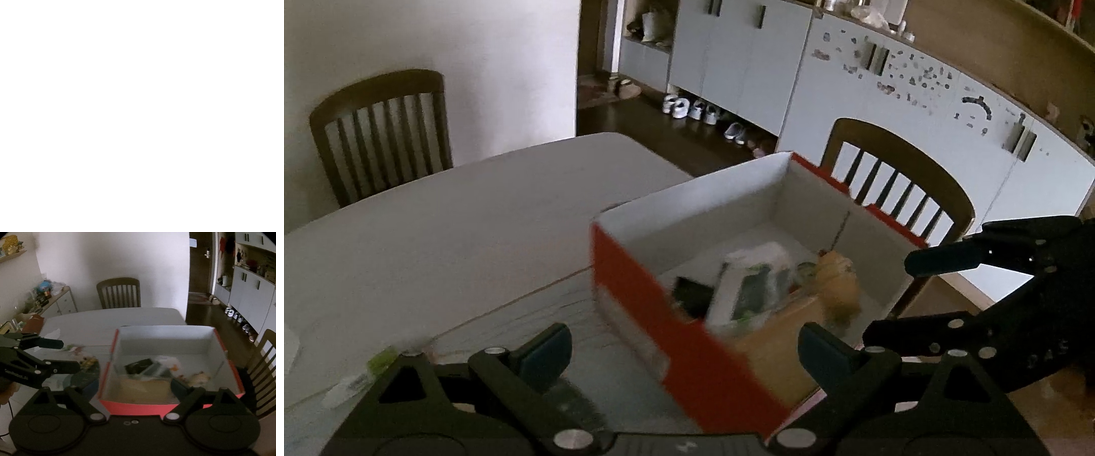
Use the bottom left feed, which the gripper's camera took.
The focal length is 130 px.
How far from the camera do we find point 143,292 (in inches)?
48.85

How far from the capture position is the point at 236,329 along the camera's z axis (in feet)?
5.323

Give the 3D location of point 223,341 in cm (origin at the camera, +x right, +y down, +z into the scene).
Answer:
(121.6, -11.0, 147.3)

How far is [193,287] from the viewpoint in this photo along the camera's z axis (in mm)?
2522

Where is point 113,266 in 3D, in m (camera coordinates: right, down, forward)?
(-0.216, -0.810, 1.050)

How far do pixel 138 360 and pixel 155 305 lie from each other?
1.090 m

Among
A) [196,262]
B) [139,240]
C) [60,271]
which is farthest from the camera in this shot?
[196,262]

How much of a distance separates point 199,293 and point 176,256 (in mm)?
2051

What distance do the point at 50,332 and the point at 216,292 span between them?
3.077 metres

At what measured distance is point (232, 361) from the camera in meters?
1.227

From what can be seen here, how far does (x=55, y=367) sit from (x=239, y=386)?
31.0 cm

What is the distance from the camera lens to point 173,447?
0.036m

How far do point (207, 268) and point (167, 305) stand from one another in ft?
6.663

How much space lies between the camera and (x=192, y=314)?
198.9 cm

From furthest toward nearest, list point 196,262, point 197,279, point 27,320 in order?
point 197,279
point 196,262
point 27,320

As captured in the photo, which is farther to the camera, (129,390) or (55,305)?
(55,305)

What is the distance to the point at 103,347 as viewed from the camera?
0.459 m

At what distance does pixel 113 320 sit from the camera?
58.2cm

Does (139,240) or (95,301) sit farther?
(95,301)

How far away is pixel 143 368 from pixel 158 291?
1118 mm

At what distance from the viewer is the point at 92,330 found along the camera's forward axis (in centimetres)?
54.7

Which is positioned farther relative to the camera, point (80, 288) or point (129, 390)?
point (80, 288)

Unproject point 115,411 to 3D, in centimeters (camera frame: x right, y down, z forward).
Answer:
(-4.0, 12.2, 23.0)
